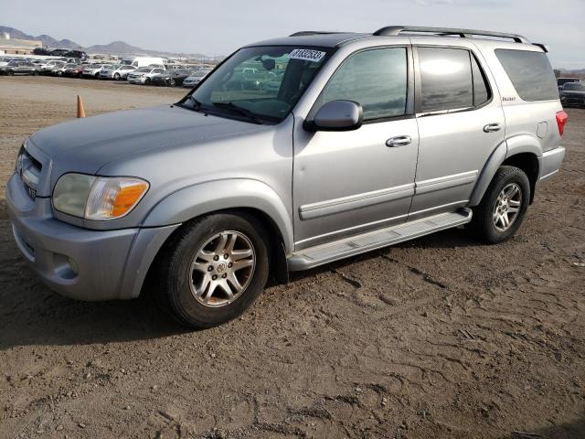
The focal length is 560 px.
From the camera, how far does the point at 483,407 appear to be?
9.61ft

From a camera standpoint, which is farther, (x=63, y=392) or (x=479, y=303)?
(x=479, y=303)

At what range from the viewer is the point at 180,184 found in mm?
3207

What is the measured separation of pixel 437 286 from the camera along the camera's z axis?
14.5 feet

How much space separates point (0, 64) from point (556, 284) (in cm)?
4369

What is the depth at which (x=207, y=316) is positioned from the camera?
3.53 m

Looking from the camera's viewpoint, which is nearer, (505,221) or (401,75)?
(401,75)

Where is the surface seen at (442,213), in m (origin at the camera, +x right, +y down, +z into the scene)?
(1.33, -0.05, 4.95)

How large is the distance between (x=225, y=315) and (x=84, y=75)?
43.5 meters

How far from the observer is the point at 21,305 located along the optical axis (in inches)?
149

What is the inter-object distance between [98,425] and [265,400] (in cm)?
82

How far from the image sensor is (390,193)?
4289mm

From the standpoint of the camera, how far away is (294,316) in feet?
12.6

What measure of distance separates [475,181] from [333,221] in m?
1.70

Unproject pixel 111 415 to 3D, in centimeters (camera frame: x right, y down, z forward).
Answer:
(-89, 96, 276)

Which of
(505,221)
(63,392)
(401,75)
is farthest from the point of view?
(505,221)

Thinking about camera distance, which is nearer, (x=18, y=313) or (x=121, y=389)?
(x=121, y=389)

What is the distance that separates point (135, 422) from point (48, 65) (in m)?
46.3

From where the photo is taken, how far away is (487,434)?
2.73 meters

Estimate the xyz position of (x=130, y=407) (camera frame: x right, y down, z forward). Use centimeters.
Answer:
(-82, 95, 283)

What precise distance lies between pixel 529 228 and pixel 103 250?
471 centimetres

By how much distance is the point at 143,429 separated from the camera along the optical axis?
8.75ft

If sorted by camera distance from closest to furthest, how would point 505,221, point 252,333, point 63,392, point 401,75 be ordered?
1. point 63,392
2. point 252,333
3. point 401,75
4. point 505,221
